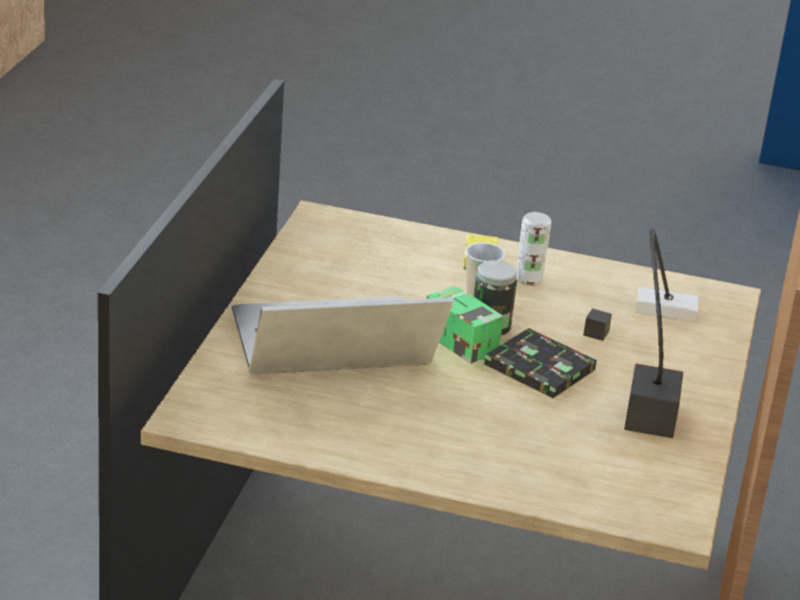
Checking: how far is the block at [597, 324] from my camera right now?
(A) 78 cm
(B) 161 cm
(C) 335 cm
(C) 335 cm
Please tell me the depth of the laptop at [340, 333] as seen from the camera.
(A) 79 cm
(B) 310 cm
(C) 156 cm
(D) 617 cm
(B) 310 cm
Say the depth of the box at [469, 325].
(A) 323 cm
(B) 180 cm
(A) 323 cm
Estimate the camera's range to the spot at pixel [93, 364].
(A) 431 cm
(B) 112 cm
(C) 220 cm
(A) 431 cm
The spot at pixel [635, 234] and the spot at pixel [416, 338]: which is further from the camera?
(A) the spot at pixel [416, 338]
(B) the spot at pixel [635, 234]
(B) the spot at pixel [635, 234]
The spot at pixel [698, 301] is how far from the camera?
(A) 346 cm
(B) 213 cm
(A) 346 cm
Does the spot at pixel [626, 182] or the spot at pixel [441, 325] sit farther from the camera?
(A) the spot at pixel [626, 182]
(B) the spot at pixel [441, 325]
(A) the spot at pixel [626, 182]
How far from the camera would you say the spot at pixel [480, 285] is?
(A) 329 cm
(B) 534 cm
(A) 329 cm
